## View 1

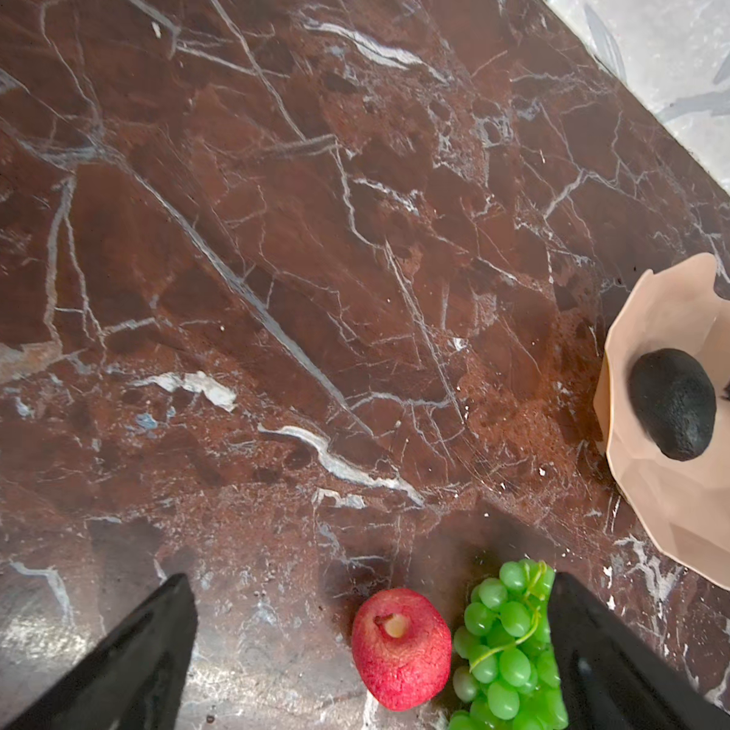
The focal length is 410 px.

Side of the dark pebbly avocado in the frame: right.
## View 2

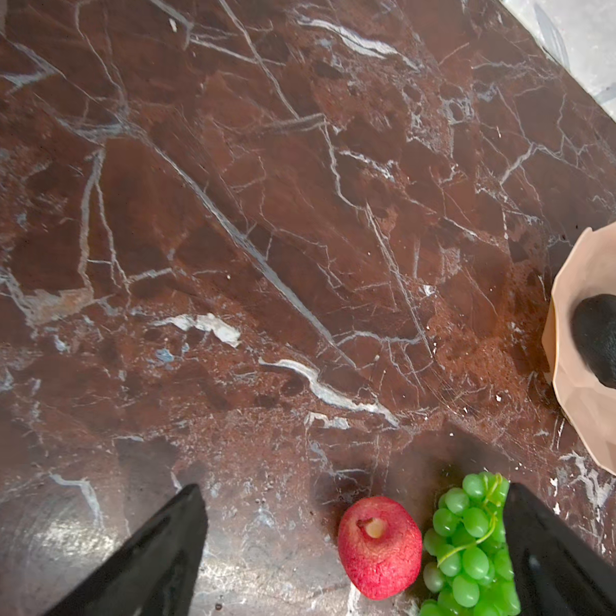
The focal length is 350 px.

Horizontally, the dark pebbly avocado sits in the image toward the right.
